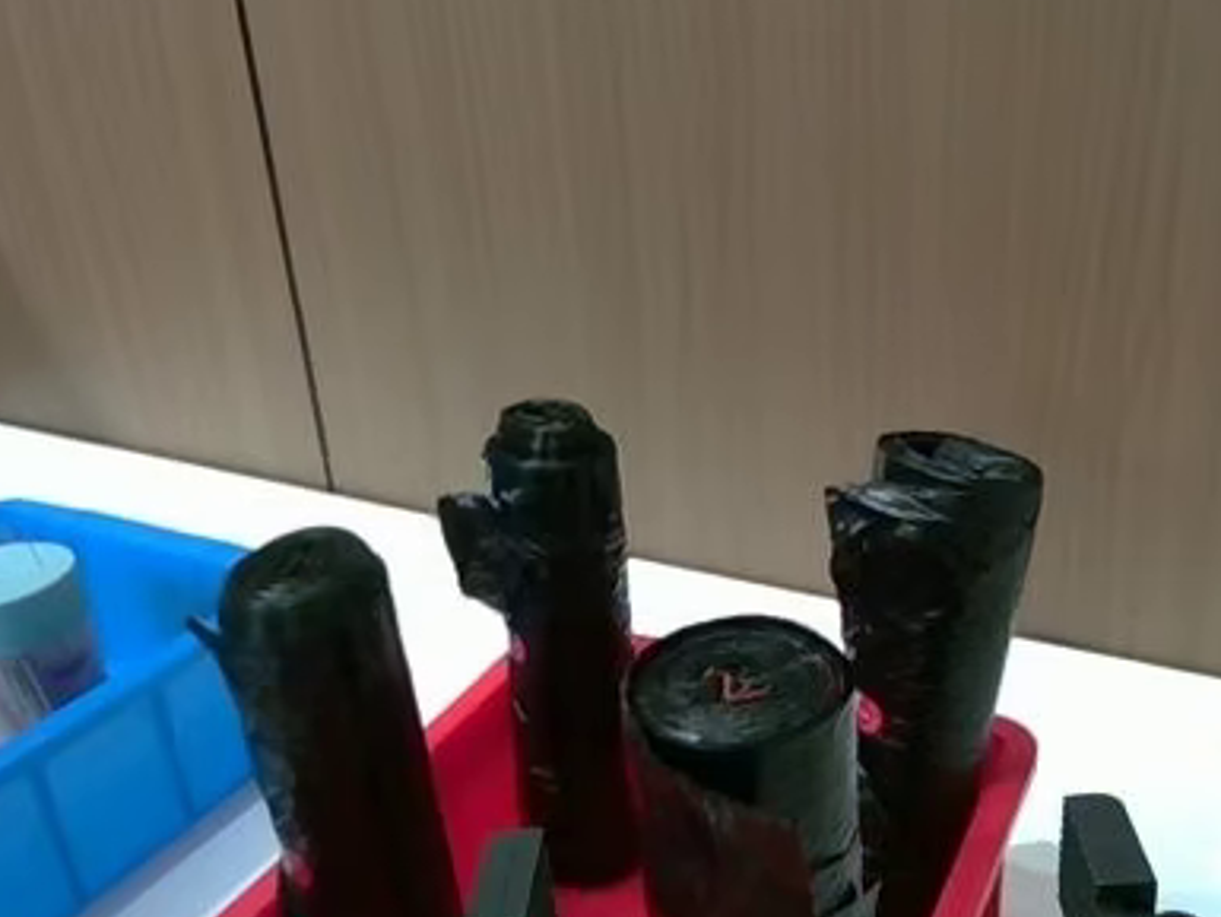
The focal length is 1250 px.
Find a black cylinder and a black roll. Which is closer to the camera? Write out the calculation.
Black cylinder: pixel (743, 696), depth ≈ 23.8 cm
Black roll: pixel (309, 645), depth ≈ 27.3 cm
Depths: 23.8 < 27.3
Closer to the camera: black cylinder
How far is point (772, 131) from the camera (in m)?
0.52
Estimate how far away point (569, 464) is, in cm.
36.0
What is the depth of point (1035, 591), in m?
0.55
